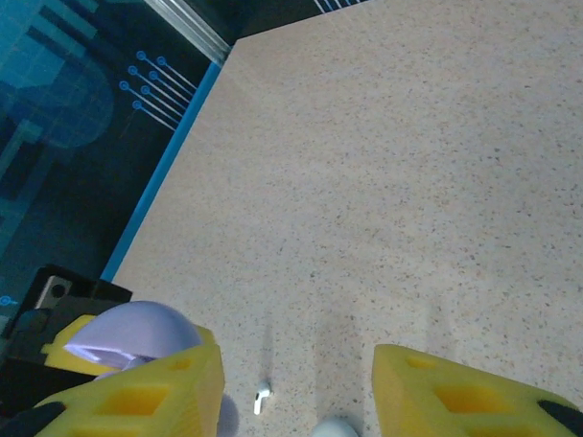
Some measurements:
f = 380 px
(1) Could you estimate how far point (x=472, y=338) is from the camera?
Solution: approx. 11.5 inches
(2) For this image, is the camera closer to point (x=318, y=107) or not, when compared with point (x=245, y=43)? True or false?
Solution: true
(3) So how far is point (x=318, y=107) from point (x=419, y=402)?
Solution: approx. 20.2 inches
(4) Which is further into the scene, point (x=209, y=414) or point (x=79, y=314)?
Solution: point (x=79, y=314)
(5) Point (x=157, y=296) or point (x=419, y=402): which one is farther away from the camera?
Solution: point (x=157, y=296)
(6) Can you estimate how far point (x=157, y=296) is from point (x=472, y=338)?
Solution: approx. 18.5 inches
